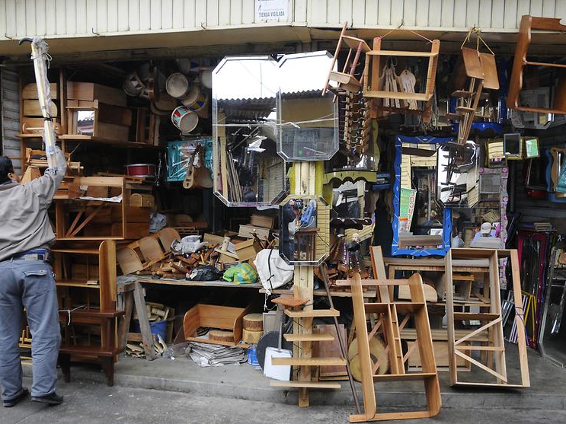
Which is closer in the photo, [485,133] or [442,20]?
[442,20]

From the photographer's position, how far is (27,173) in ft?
18.9

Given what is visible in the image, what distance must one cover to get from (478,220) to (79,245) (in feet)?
16.9

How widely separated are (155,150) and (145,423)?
4646 millimetres

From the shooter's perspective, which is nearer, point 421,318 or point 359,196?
point 421,318

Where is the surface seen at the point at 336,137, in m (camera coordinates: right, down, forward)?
(0.55, -0.77, 5.14)

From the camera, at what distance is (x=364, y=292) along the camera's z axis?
18.5 ft

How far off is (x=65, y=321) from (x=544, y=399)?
516cm

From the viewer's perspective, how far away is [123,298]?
6.35 meters

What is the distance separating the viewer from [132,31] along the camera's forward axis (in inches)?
213

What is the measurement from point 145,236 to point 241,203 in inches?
81.7

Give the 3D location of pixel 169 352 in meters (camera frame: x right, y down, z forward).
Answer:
(-1.42, 1.76, 6.34)

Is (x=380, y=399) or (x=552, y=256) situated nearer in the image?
(x=380, y=399)

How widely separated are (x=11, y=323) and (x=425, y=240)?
4.79 meters

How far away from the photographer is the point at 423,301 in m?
4.78

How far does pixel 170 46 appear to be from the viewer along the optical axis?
5.91 metres

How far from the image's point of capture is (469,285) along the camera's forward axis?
597 cm

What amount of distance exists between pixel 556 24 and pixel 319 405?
172 inches

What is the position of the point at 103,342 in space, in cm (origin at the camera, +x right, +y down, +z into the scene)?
(-195, 143, 554)

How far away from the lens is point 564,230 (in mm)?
6461

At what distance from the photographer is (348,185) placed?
623cm
